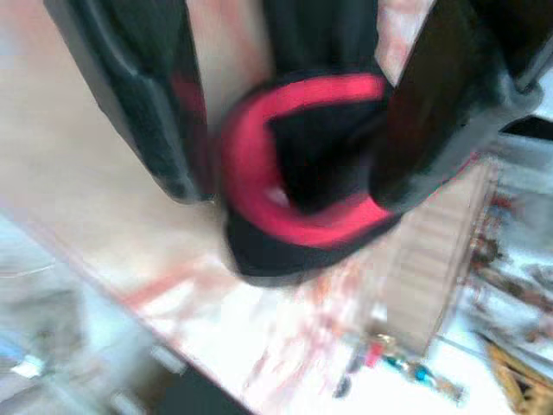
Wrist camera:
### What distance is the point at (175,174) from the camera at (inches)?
about 3.1 inches

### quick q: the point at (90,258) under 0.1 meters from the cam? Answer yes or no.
no

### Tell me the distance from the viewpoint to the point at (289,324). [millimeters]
about 350 millimeters

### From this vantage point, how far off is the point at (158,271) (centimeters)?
about 16.7 centimeters

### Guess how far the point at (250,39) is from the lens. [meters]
about 0.161 meters

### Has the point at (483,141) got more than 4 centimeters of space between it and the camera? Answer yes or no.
yes

